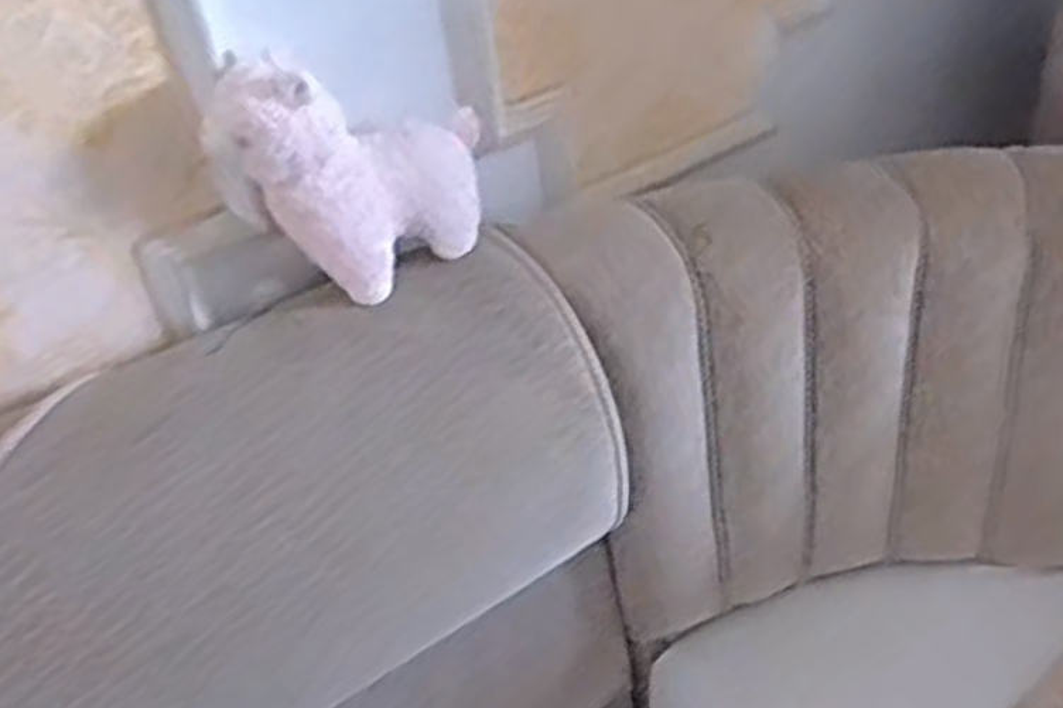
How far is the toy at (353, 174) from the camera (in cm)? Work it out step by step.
Edges: (200, 133), (480, 133)
Physical span ~ 24.2 cm
Span in pixels = 480 - 200 = 280 px
Focal length ~ 1090 px
Depth = focal length * physical span / span in pixels = 1090 * 24.2 / 280 = 94.2 cm
